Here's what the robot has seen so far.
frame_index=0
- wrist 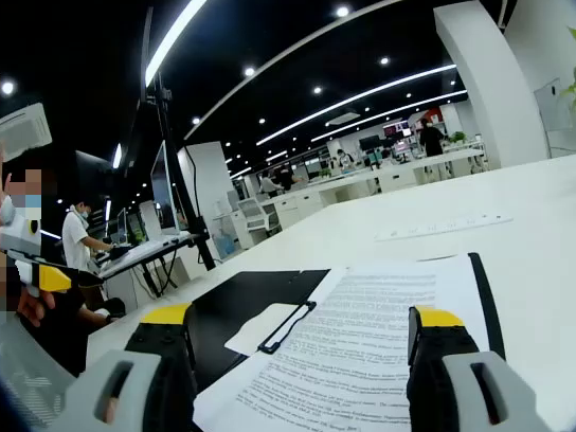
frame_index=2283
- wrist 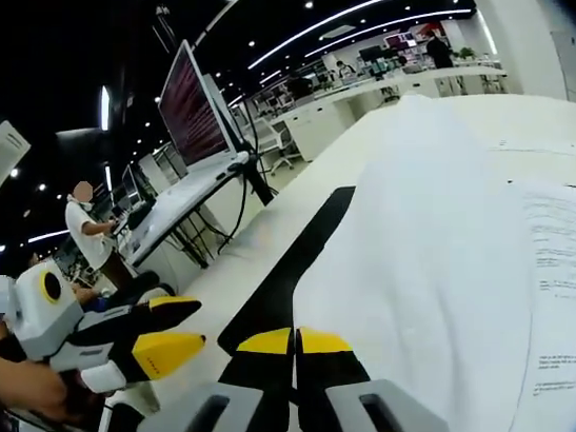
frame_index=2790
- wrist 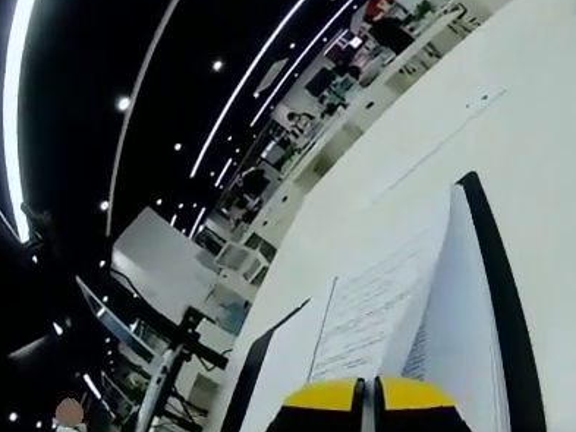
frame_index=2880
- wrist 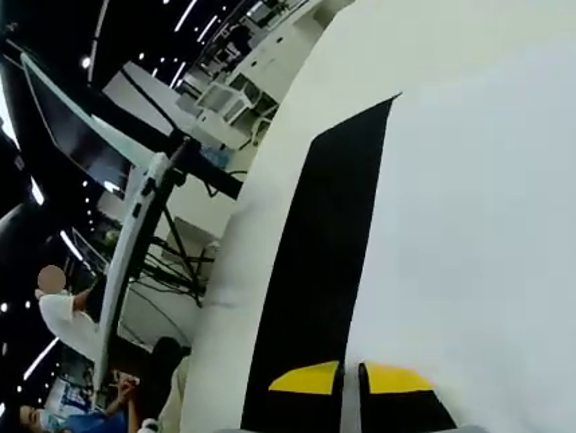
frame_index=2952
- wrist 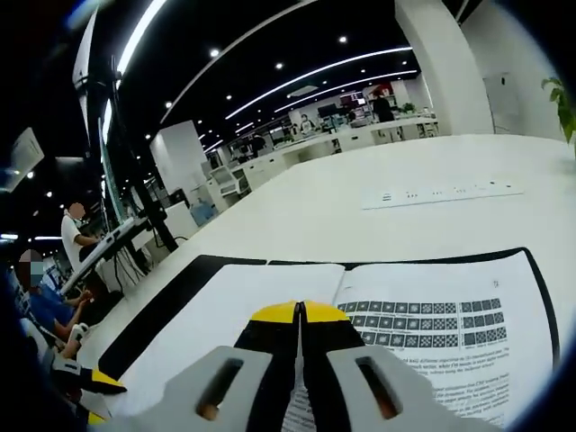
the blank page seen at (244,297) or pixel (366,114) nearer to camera The blank page seen at (244,297), I think.
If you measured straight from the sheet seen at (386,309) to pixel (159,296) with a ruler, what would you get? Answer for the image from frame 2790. Straight line: 5.030 m.
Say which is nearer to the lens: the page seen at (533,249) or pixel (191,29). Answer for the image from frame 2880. The page seen at (533,249) is nearer the lens.
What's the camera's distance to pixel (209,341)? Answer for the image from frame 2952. About 0.136 m from the camera.
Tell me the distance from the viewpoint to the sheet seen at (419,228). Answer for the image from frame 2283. It's 0.215 m away.
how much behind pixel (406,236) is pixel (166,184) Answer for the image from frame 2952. Around 3.803 m, I think.
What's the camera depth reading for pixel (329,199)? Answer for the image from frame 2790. I'd estimate 0.768 m.
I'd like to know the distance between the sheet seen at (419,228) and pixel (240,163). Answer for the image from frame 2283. Around 0.265 m, point to point.
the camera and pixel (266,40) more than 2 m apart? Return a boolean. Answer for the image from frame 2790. true
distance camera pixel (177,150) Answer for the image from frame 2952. Looks like 3.701 m.
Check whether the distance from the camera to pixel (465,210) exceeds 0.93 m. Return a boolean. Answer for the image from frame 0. false
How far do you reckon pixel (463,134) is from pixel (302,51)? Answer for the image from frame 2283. ~6.007 m
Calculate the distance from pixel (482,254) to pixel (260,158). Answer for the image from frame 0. It comes to 6.086 m.
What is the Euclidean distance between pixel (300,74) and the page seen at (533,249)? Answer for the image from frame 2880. I'd say 0.569 m.
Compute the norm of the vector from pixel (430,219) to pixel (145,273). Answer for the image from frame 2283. 1.689 m
